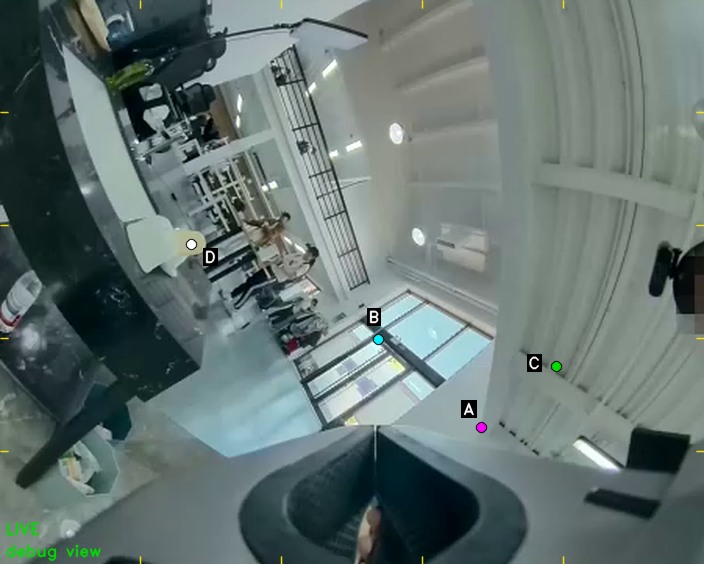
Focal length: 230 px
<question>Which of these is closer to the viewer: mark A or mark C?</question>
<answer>mark C</answer>
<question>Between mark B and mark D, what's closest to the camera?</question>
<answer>mark D</answer>
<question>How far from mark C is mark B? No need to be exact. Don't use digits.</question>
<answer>four hundred seventy-four centimetres</answer>
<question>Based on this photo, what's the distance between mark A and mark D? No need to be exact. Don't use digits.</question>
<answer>four hundred sixty-three centimetres</answer>
